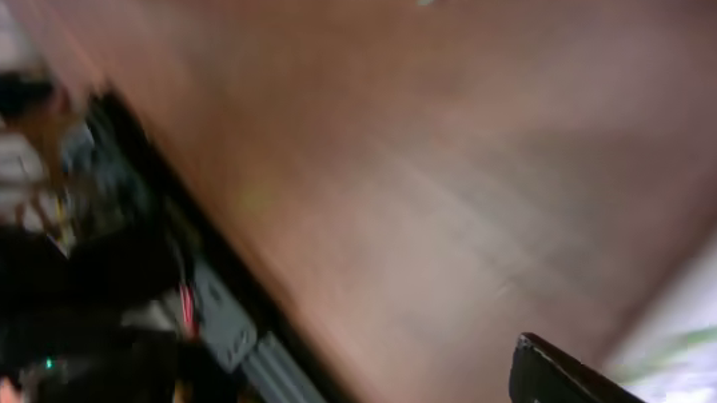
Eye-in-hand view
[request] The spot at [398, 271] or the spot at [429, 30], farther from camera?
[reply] spot at [398, 271]
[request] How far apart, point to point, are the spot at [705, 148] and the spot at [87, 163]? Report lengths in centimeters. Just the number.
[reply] 41.7
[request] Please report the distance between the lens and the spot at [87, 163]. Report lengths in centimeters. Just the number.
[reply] 36.8
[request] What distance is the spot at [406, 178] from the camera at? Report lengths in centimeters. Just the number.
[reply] 22.0
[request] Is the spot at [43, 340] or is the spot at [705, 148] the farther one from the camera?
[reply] spot at [43, 340]
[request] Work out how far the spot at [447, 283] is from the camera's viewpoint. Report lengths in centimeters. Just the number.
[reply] 22.4
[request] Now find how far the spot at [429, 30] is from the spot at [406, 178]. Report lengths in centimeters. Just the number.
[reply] 7.0
